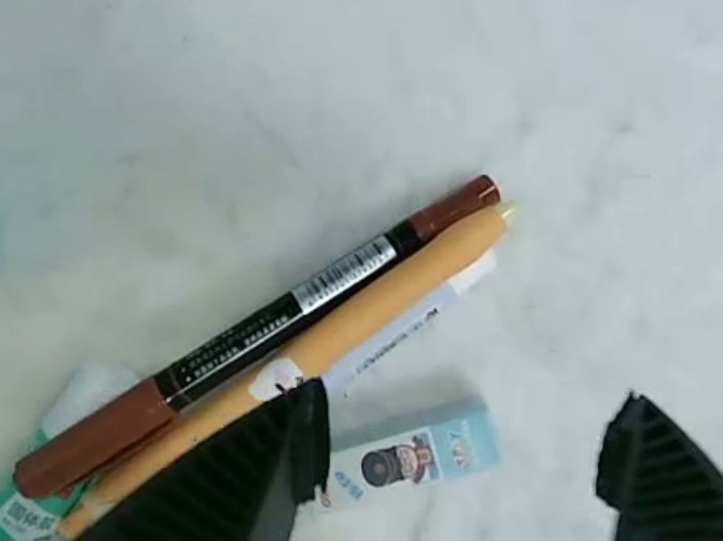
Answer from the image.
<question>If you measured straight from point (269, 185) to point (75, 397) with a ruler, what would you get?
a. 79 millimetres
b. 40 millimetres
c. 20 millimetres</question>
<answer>a.</answer>
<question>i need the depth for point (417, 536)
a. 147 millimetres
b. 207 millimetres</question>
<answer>b.</answer>
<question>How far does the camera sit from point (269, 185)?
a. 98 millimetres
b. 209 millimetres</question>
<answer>b.</answer>
